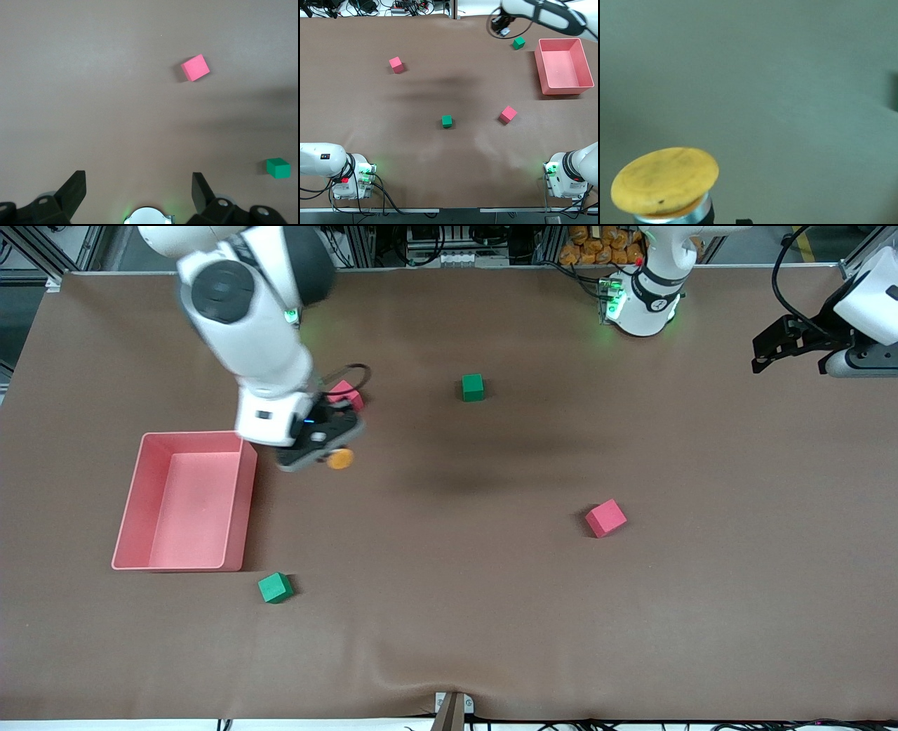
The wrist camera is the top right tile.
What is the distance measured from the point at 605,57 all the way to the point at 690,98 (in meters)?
0.130

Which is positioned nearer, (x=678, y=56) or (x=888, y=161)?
(x=678, y=56)

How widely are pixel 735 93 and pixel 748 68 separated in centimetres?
3.9

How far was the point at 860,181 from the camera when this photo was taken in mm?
500

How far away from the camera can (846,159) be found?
0.497 m

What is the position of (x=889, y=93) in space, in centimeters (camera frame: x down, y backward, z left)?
(-2.5, -49.3, -19.0)

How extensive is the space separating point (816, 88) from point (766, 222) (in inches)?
7.87

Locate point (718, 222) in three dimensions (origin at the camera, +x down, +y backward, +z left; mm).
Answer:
(156, -492, 43)

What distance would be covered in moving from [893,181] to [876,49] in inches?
7.28

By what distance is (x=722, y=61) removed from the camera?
474 mm

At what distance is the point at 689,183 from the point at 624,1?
1.329 ft

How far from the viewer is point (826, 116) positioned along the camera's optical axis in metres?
0.490

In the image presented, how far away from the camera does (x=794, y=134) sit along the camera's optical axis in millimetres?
489

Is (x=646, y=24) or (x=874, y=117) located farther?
(x=874, y=117)

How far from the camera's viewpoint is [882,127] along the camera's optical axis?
0.496 metres

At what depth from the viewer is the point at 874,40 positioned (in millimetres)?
486

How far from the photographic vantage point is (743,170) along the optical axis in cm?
48.8

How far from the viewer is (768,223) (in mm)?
497

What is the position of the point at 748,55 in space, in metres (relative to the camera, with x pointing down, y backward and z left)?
(-0.077, -0.476, 0.001)

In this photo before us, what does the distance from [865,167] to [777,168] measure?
0.401 feet
